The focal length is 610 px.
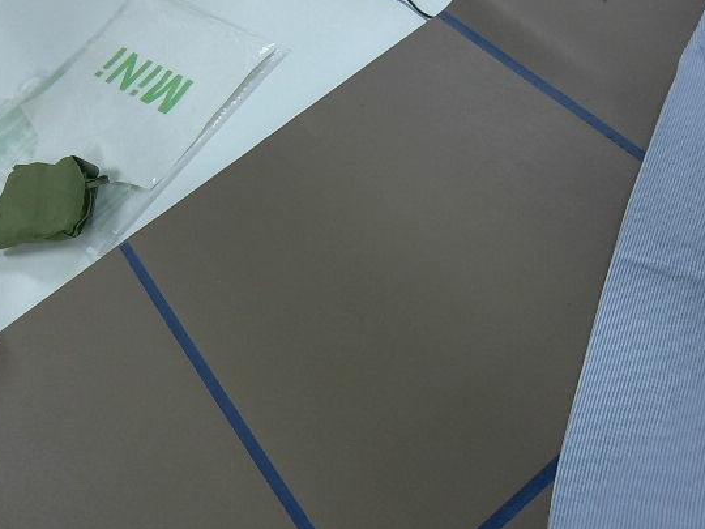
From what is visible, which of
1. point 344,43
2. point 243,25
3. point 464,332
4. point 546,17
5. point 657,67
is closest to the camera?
point 464,332

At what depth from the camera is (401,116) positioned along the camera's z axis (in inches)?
23.14

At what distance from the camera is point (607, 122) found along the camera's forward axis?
1.755 feet

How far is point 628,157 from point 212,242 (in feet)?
1.243

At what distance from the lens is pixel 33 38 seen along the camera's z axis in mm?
940

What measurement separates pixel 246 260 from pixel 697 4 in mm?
496

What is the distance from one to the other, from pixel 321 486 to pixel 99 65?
2.310 feet

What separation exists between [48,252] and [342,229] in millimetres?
398

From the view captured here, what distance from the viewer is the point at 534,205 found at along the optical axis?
513mm

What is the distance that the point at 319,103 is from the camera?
0.618 meters

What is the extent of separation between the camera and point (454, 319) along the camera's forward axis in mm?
483

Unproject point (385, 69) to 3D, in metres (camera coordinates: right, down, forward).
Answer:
(0.034, -0.199, 0.620)

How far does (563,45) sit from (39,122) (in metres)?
0.687

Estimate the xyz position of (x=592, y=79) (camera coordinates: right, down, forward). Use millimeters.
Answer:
(224, -174, 560)

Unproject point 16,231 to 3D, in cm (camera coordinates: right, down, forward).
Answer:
(-39.1, -3.8, 72.3)

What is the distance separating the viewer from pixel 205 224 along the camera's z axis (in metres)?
0.581

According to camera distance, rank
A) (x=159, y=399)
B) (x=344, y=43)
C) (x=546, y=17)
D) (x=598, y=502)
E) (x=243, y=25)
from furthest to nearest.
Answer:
(x=243, y=25)
(x=344, y=43)
(x=546, y=17)
(x=159, y=399)
(x=598, y=502)

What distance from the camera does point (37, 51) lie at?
923 millimetres

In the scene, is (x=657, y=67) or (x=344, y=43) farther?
(x=344, y=43)

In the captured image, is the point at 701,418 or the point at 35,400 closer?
the point at 701,418

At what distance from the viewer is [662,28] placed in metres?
0.569

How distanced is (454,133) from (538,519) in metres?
0.336

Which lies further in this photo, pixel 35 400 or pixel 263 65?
pixel 263 65
